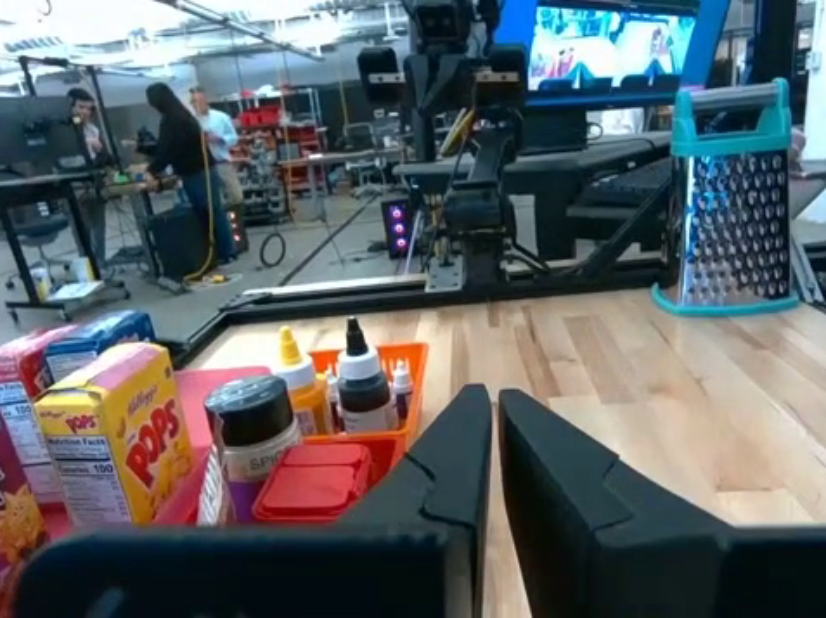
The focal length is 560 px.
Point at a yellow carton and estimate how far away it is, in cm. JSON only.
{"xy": [108, 411], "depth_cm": 30.0}
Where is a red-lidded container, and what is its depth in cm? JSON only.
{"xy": [319, 480], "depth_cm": 26.1}
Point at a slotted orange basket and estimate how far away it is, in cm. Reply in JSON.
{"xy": [411, 352], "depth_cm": 48.6}
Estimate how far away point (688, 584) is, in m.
0.041
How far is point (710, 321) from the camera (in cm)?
55.8
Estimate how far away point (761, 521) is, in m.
0.314
